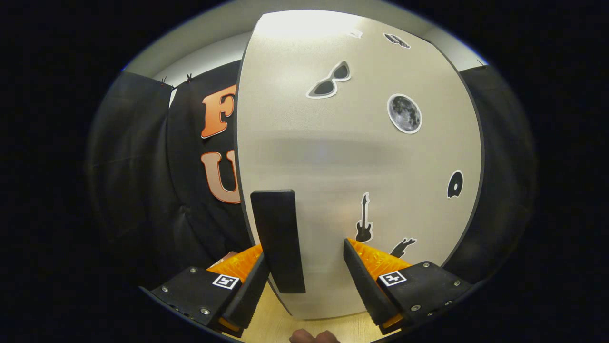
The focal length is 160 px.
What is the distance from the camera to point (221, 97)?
0.615 meters

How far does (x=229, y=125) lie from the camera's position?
638 mm

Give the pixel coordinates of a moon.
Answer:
(404,113)

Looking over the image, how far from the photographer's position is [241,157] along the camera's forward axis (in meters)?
0.128

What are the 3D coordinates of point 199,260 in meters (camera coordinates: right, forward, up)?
(-0.709, 0.680, -0.614)

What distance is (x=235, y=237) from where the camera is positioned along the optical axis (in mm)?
763

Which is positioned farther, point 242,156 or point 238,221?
point 238,221

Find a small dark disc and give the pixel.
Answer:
[455,185]

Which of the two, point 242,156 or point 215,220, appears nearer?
point 242,156

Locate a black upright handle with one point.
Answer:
[279,240]

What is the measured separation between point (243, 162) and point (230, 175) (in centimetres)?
63.9

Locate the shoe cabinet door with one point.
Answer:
[361, 157]

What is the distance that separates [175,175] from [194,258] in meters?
0.609

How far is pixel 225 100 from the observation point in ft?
2.024

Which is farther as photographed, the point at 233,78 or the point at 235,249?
the point at 235,249

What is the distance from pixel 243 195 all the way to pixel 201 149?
76.4 centimetres

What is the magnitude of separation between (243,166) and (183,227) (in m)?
0.939

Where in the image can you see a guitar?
[364, 225]

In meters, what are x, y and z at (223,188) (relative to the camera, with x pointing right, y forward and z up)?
(-0.430, 0.703, -0.064)

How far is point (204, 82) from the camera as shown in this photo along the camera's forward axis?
1.989 feet

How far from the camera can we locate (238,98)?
119 millimetres

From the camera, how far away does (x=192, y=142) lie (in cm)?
67.0
